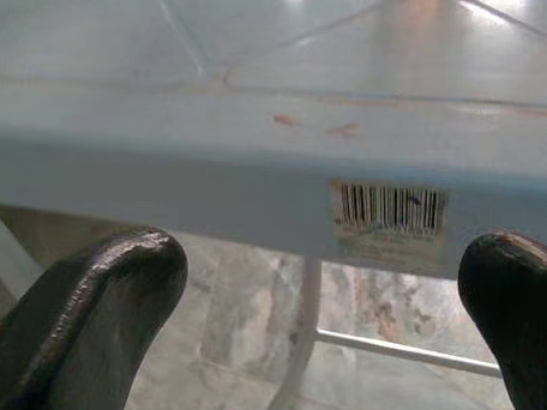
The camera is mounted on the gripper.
Along the camera's viewing axis, the spot at (35, 79) is 21 cm out.
The spot at (210, 145) and the spot at (529, 341) sit about 10 cm from each other.
The spot at (240, 50) and the spot at (289, 97) are 4 cm apart.
Between the spot at (508, 338) and the spot at (289, 97), the one closer to the camera is the spot at (508, 338).
As far as I can tell, the spot at (529, 341) is 8 cm from the camera.
The real-world distance between the spot at (508, 338) and the spot at (308, 385) is approximately 87 cm.
The camera is separated from the spot at (240, 50) by 19 cm.
